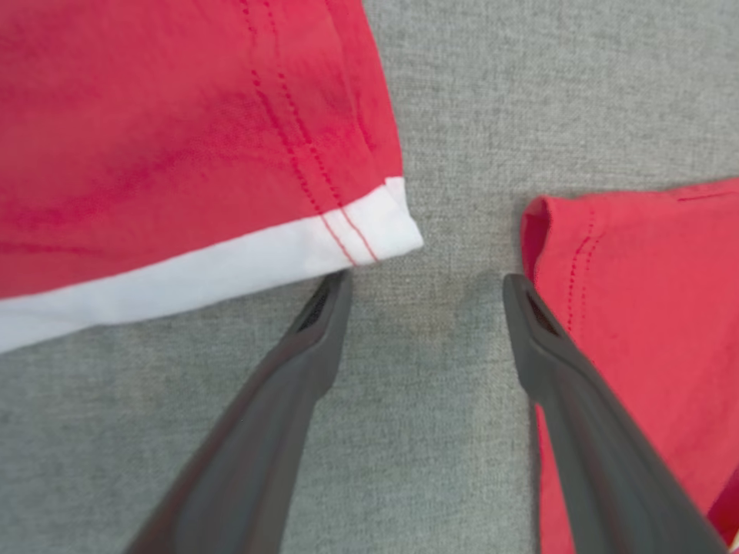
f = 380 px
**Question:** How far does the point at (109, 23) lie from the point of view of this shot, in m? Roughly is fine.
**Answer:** About 0.07 meters

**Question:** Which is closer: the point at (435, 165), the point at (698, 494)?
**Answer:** The point at (435, 165)

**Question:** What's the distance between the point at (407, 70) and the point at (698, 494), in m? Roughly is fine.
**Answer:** About 0.18 meters

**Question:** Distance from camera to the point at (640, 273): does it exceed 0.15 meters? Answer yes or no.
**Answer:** No

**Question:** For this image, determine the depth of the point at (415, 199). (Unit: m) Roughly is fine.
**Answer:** About 0.10 meters

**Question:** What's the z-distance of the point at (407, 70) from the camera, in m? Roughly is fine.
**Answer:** About 0.09 meters

